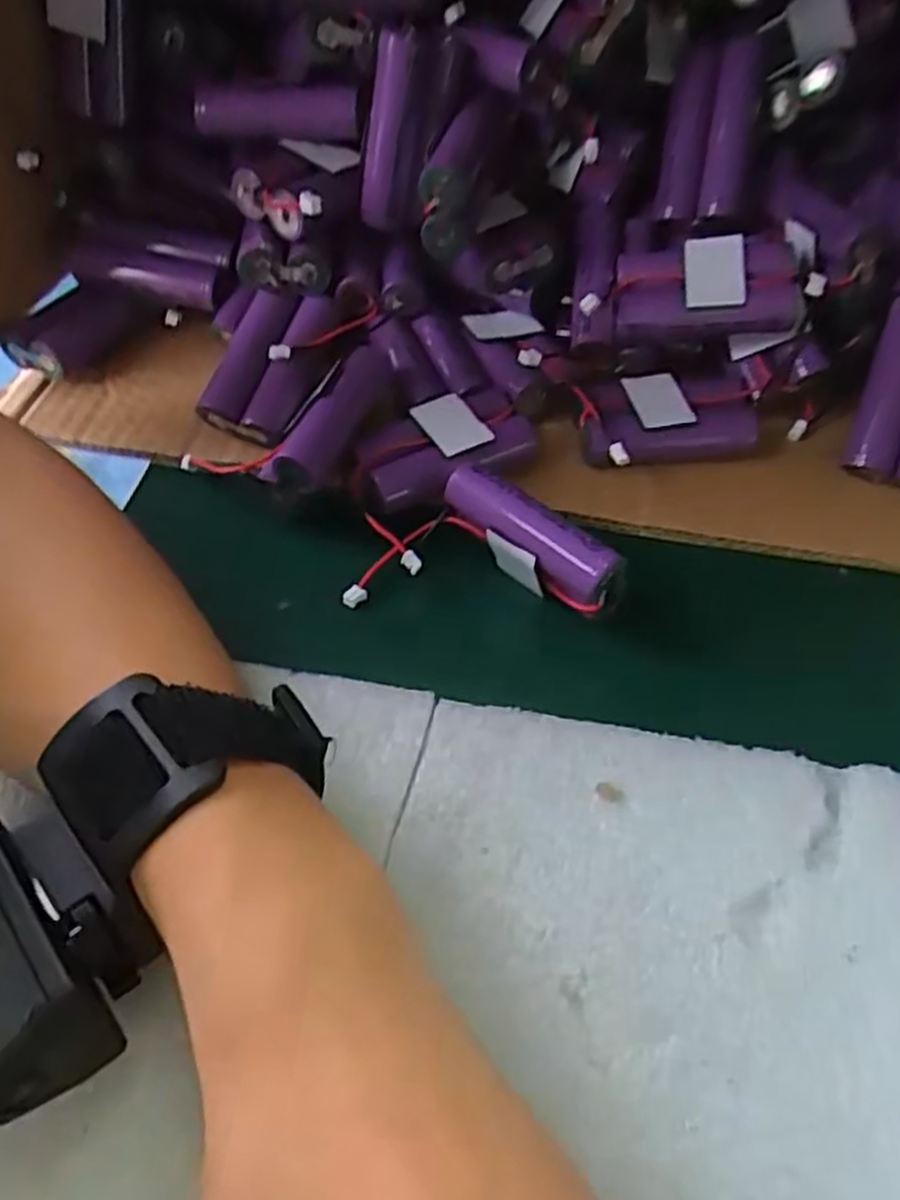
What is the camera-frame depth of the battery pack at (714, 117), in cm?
34.2
